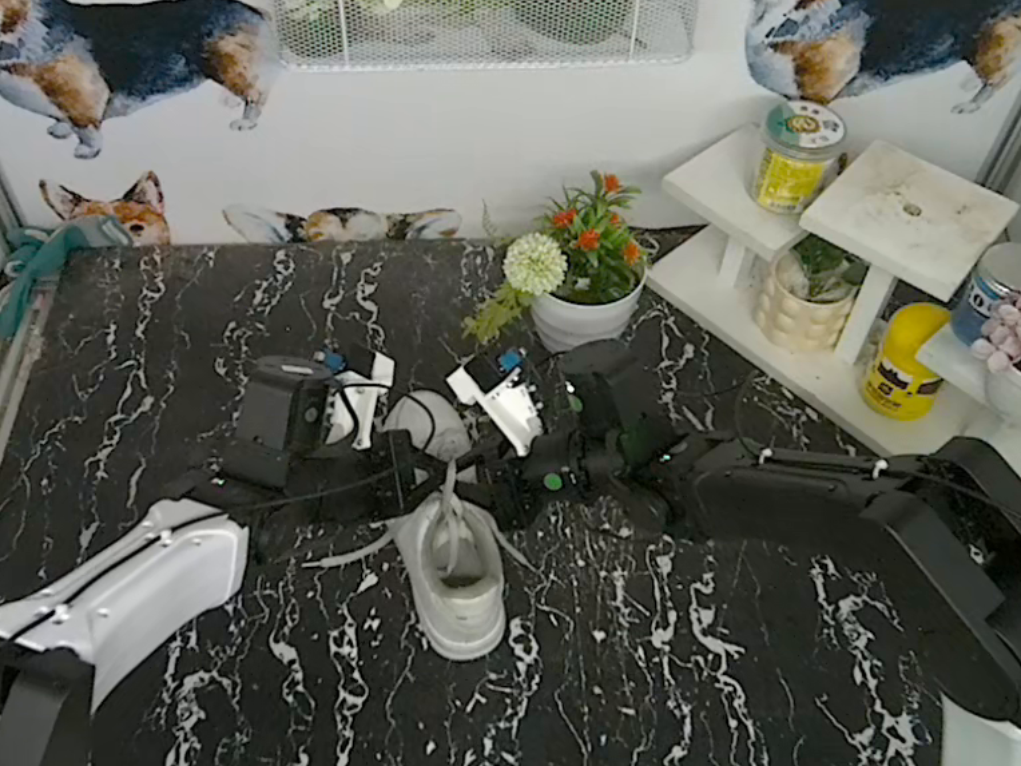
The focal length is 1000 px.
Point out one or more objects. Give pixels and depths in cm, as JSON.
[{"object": "cream bumpy pot plant", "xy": [802, 306], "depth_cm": 106.4}, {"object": "teal cloth", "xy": [36, 254], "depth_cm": 120.3}, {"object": "yellow round container", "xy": [901, 387], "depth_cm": 100.5}, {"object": "blue white can", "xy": [1001, 272], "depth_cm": 87.2}]
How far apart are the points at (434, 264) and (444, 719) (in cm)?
54.9
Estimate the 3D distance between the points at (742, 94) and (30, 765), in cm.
96.3
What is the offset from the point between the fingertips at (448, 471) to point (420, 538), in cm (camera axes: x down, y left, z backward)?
6.1, 2.5, -1.1
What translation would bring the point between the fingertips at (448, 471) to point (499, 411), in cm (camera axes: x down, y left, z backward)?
-5.6, -4.3, 4.0
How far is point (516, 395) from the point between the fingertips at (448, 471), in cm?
9.6
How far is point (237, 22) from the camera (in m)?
1.037
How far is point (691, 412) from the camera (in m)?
1.079
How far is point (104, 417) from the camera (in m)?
1.078
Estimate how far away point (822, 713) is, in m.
0.872
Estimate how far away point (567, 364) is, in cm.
79.1
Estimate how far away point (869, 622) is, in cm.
92.7
